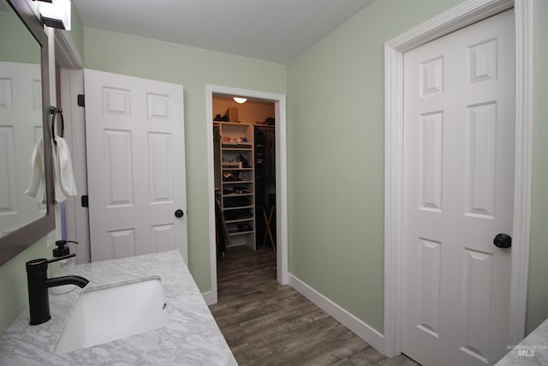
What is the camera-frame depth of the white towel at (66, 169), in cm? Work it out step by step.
Edges: (60, 136), (62, 202)
Real size parallel to the image plane ≈ 30.7 cm
Apparent size = √((62 - 60)² + (202 - 136)²) = 66 px
Focal length ≈ 250 px
Distance = focal length × real size / apparent size = 250 × 30.7 / 66 = 116.3 cm
